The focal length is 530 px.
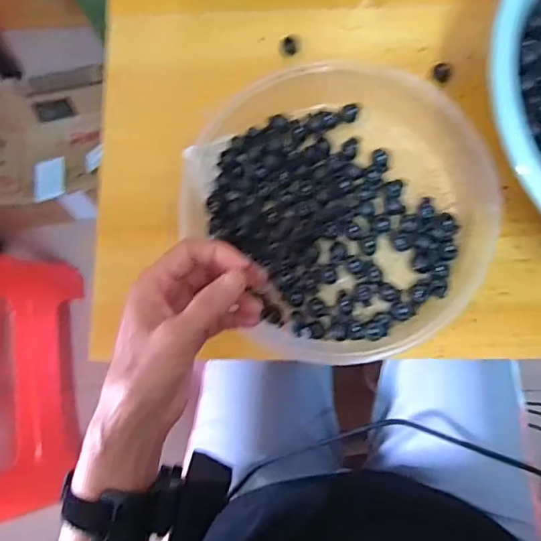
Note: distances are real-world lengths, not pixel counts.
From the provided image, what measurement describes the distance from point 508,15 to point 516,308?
0.21 meters

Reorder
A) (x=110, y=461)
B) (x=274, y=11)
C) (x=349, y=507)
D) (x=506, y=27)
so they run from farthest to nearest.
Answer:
(x=274, y=11), (x=349, y=507), (x=506, y=27), (x=110, y=461)

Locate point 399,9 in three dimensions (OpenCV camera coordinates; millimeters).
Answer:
(113, -228, 463)

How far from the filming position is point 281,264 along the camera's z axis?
1.365ft

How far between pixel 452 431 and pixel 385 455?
0.246ft

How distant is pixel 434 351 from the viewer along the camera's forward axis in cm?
41.0

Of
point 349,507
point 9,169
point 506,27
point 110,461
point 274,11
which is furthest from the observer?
point 9,169

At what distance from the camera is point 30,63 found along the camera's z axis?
1.07m

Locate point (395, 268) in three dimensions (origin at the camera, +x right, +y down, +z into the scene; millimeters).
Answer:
(99, -2, 419)

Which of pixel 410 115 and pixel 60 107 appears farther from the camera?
pixel 60 107

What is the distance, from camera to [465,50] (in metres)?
0.44

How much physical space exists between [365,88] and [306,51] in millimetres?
67

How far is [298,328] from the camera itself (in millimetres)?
410

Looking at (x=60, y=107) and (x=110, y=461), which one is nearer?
(x=110, y=461)

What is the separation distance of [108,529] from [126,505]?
17mm

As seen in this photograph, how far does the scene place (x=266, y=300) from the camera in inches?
16.23

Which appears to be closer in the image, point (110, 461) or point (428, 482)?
point (110, 461)

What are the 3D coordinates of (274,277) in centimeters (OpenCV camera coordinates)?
(0.3, 0.6, 41.6)

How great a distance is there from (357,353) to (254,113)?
0.694 feet

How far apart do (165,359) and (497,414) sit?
295 mm

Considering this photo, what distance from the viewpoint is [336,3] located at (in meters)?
0.47

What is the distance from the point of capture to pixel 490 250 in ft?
1.24

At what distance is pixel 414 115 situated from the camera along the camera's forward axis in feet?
1.41
